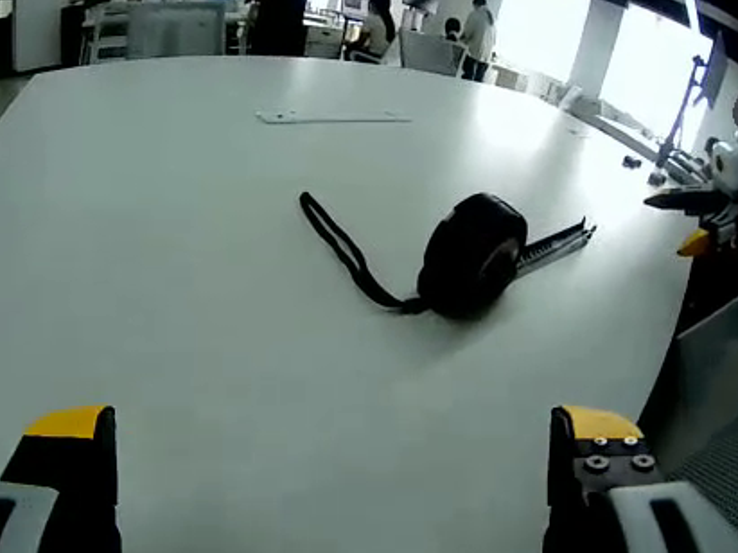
> How far do you reckon point (x=498, y=329) is from point (x=277, y=219) in inches? Roughly is fine.
The straight-line distance between point (x=498, y=329) and point (x=277, y=219) is 8 inches.
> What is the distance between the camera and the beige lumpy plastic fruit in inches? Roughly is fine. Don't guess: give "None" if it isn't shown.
None
> Point to a tape measure, then give the depth in inches. Don't guess: give "None" if it isn't shown.
(x=471, y=254), 10 inches
